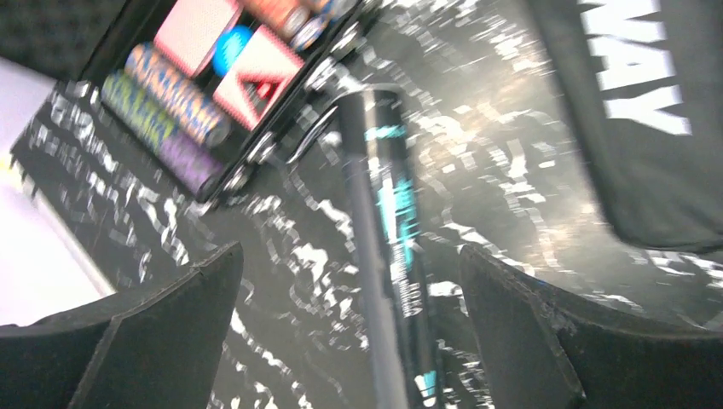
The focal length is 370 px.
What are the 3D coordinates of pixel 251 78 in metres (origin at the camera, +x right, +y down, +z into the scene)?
(-0.110, -0.139, 0.394)

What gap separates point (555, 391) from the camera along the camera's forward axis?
7.8 cm

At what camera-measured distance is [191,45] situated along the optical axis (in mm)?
409

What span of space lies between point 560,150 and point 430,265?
0.166m

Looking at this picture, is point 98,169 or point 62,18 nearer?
point 62,18

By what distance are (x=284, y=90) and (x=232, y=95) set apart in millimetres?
74

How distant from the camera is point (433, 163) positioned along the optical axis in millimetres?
375

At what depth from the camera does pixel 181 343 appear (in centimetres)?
9.8

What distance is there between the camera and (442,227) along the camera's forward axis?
1.229 feet

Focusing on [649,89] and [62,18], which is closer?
[649,89]

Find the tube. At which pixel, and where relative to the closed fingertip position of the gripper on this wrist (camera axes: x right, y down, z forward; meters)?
(393, 221), offset (0.036, -0.006, 0.175)

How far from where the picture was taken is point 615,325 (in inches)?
2.79

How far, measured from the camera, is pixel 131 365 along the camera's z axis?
0.077 m

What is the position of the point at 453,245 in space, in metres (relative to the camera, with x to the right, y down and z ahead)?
(0.100, 0.038, 0.373)

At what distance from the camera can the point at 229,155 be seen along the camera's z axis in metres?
0.399

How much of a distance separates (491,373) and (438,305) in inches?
10.68

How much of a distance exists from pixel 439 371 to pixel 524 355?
27.3 centimetres

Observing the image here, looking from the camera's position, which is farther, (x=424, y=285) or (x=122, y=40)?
(x=122, y=40)
